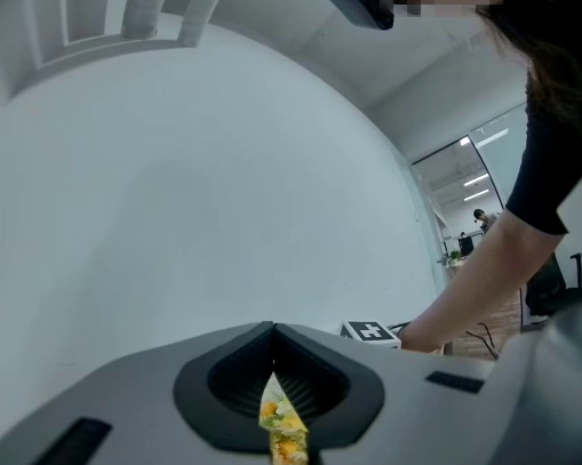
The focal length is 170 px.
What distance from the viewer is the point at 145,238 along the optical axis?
22.9cm

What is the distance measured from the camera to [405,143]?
2205mm

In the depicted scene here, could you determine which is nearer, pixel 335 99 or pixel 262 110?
pixel 262 110

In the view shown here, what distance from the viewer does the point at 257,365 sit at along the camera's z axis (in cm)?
7.9

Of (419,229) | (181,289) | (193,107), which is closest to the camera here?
(181,289)

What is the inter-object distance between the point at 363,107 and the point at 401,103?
24.00 inches

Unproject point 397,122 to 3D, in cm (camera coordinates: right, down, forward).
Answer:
(162.2, -165.5, 219.3)

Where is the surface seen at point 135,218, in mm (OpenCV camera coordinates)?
(-260, -27, 225)

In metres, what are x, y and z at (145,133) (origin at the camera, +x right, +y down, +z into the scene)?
(-0.304, -0.221, 0.269)

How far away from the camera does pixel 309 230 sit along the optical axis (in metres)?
0.46

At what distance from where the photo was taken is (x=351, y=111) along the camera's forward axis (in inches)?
46.04

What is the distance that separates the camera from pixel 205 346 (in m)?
0.07

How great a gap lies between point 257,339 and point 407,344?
271 millimetres

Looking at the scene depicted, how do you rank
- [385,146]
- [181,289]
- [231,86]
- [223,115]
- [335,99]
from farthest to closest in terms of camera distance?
1. [385,146]
2. [335,99]
3. [231,86]
4. [223,115]
5. [181,289]

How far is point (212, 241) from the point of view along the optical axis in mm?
297

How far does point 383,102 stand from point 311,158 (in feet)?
9.05

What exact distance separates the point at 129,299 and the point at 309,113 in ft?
2.93

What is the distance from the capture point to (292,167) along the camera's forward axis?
1.631 feet

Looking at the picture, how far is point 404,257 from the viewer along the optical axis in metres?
0.83

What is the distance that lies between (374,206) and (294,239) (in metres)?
0.54

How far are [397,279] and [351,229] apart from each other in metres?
0.37

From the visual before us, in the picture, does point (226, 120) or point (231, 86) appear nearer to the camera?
point (226, 120)
